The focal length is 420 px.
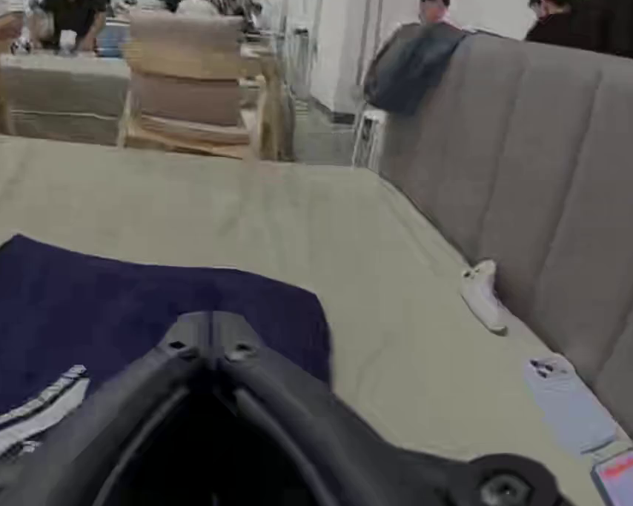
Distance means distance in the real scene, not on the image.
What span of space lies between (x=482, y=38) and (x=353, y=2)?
3.03 meters

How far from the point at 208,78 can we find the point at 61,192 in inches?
26.55

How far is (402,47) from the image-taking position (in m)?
0.82

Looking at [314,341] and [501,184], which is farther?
[501,184]

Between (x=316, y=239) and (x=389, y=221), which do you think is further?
(x=389, y=221)

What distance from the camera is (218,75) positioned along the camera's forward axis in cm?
116.5

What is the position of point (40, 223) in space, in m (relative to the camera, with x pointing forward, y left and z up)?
(0.559, 0.422, 0.026)

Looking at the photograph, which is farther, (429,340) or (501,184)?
(501,184)

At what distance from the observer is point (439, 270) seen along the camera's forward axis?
0.70m

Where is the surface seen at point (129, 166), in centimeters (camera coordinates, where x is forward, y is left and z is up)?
(84.1, 40.5, 17.9)

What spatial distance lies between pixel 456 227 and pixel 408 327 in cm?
28.9

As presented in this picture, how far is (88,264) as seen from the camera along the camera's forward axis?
0.50 meters

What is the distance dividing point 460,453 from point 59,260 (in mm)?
525

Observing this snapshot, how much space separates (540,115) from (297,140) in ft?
8.38

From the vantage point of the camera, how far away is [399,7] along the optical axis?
126.83 inches

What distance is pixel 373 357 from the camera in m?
0.50

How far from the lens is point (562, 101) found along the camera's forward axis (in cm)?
50.8

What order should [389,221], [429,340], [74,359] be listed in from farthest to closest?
[389,221] → [429,340] → [74,359]

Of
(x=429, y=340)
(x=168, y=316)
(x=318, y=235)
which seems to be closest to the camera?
(x=168, y=316)

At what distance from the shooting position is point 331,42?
363.1cm

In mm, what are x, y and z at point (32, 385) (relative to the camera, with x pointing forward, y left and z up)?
(324, 247, -141)

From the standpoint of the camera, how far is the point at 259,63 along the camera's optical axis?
122.1cm

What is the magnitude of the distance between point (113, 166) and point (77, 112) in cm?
127.7
